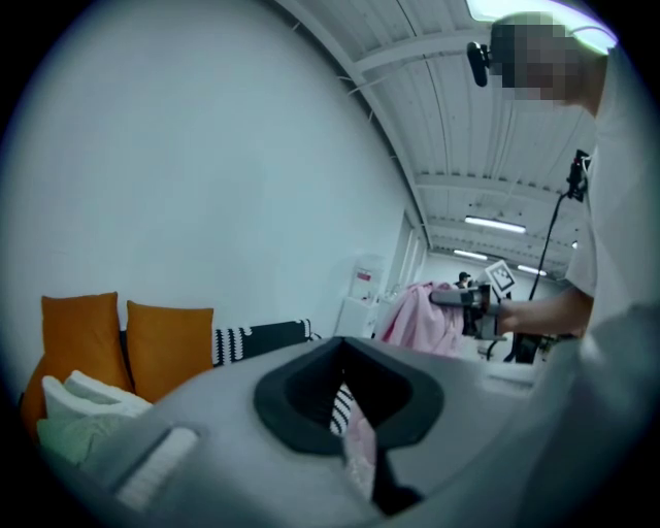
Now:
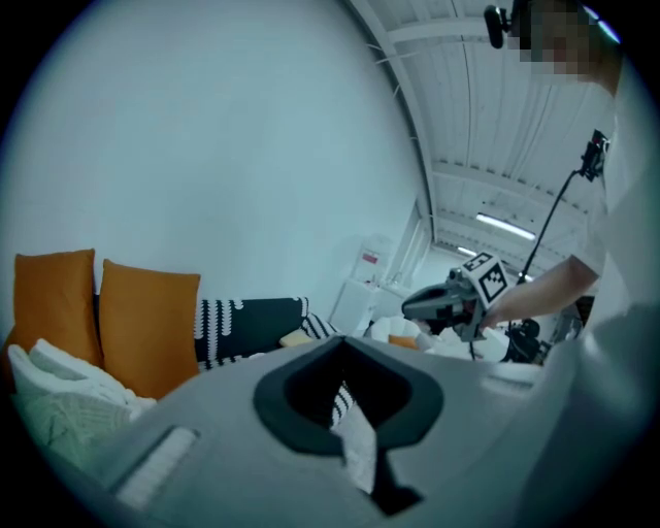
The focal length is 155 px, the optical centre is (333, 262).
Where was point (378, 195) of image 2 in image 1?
[366, 216]
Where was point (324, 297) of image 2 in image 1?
[325, 317]
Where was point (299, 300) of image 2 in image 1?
[301, 322]
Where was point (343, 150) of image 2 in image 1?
[327, 182]
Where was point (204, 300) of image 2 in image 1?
[218, 330]
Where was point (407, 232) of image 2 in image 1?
[401, 244]
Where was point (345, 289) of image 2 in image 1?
[345, 307]
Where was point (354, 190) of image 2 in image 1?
[341, 216]
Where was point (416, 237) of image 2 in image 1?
[411, 247]
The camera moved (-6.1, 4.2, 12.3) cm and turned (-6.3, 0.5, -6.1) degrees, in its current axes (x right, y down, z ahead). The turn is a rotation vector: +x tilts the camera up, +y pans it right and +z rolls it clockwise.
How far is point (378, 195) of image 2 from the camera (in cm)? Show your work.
In image 1: (366, 216)
Lens distortion: small
With the camera's turn undone = (366, 216) rotated by (6.3, -0.5, 6.1) degrees = (372, 201)
Parallax in x = 372 - 378 = -6 px, too small to triangulate
Estimated depth ~ 159.0 cm
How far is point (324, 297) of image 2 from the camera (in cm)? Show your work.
In image 1: (325, 317)
Lens distortion: small
With the camera's turn undone = (325, 317) rotated by (6.3, -0.5, 6.1) degrees = (319, 297)
Parallax in x = 319 - 324 = -5 px, too small to triangulate
Estimated depth ~ 149.1 cm
